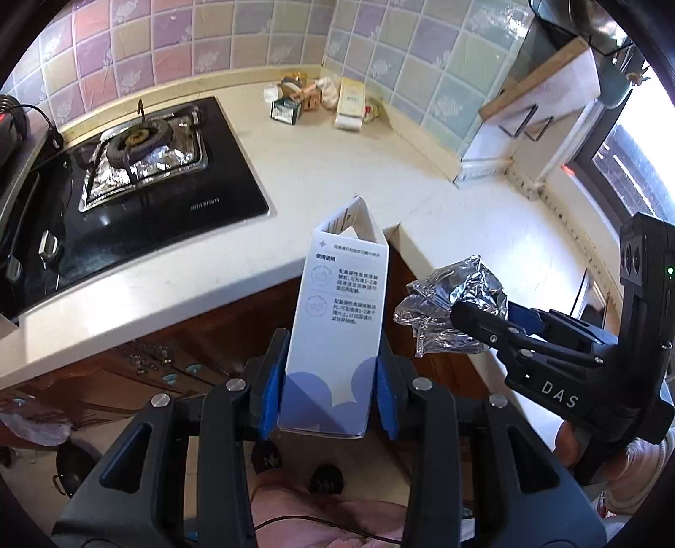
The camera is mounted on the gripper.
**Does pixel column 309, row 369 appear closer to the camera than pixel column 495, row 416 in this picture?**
No

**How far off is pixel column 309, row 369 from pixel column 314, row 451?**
About 86.2 centimeters

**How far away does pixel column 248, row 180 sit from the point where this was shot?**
About 34.9 centimeters

